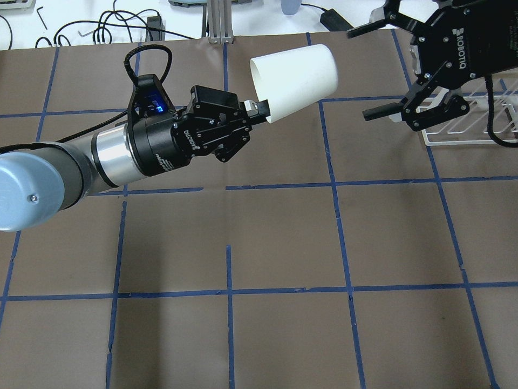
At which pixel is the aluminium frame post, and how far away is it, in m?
(220, 12), 0.971 m
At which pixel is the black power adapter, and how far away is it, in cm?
(334, 21), 115.2 cm
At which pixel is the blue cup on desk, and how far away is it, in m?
(289, 7), 1.180 m
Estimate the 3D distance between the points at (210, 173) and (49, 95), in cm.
51.2
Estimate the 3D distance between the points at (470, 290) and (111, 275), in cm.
74.1
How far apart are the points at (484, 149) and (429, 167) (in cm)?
14.7
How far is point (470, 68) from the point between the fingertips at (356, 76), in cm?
11.0
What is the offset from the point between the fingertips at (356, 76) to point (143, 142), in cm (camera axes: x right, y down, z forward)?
-24.5, 6.9, 3.3
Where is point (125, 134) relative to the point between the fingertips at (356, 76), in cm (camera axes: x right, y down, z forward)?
-26.9, 5.8, 4.1
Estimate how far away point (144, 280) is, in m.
0.804
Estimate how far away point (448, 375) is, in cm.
70.4
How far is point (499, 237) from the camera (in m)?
0.802
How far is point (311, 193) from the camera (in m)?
0.865
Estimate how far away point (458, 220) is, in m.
0.828
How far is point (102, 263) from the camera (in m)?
0.826
